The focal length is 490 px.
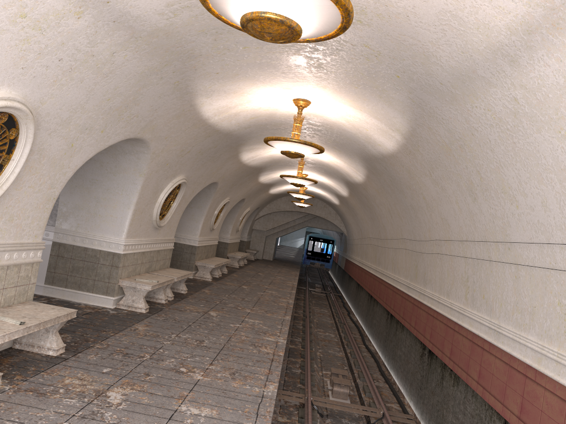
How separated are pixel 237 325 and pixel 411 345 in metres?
3.72

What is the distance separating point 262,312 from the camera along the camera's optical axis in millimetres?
10928

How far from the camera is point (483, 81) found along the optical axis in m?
4.29

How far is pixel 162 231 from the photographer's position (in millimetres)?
10873

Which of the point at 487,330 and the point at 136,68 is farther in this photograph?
the point at 487,330

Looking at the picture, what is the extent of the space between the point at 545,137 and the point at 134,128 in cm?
508

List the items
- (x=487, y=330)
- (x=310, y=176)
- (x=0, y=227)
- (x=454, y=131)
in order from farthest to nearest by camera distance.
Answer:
1. (x=310, y=176)
2. (x=487, y=330)
3. (x=454, y=131)
4. (x=0, y=227)

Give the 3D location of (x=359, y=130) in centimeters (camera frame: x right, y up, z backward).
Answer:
(134, 144, -858)

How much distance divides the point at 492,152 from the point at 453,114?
589 mm

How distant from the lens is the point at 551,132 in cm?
388

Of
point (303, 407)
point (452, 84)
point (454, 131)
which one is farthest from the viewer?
point (303, 407)

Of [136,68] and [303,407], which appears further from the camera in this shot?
[303,407]

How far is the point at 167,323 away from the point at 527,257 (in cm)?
562

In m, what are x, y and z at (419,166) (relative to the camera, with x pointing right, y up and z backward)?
(2.14, 0.71, -7.66)

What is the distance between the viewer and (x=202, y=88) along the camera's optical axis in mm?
6820

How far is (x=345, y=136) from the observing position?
9544 millimetres

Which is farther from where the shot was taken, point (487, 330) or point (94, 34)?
point (487, 330)

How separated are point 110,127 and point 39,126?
1.29 m

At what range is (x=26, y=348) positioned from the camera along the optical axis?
222 inches

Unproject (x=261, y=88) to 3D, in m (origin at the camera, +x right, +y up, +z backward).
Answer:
(-0.32, 1.87, -7.38)

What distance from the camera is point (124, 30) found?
462cm

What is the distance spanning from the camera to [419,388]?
8.99m

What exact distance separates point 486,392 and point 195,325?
473 centimetres
